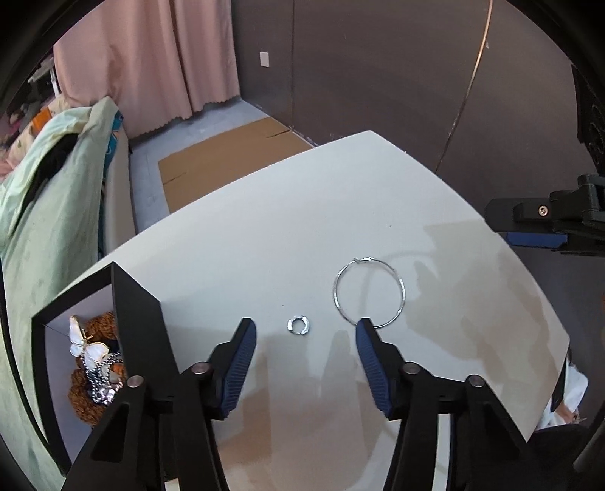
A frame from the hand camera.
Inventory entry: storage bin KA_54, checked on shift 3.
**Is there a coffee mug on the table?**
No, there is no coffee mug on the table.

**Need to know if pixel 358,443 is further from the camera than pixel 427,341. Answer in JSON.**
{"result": false}

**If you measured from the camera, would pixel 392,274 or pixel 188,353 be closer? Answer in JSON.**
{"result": "pixel 188,353"}

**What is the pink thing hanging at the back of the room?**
A curtain

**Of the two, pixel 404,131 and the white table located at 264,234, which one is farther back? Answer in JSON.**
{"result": "pixel 404,131"}

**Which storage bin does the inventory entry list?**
KA_54

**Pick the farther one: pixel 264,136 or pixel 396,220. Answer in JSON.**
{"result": "pixel 264,136"}

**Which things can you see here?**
A white table, two silver rings or hoops, a black box with trinkets, gripper fingers, a pink curtain, a green cover and flat cardboard

